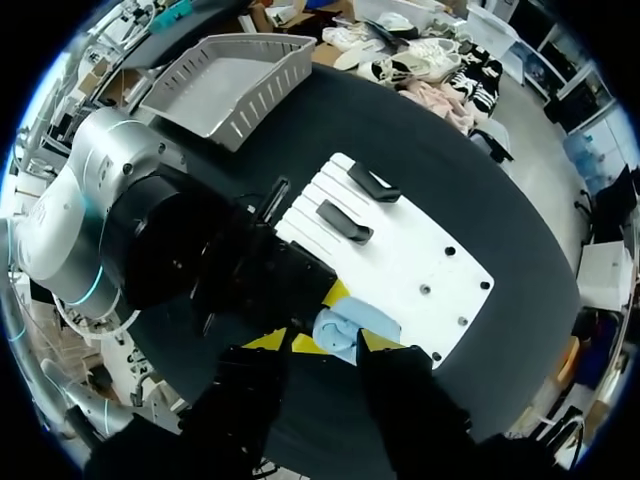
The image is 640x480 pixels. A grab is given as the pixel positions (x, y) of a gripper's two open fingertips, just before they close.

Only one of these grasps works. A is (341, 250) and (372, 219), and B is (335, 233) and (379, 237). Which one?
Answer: A

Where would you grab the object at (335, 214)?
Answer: [[332, 239], [354, 211]]

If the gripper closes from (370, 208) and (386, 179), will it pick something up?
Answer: Yes

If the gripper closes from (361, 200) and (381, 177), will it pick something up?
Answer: Yes

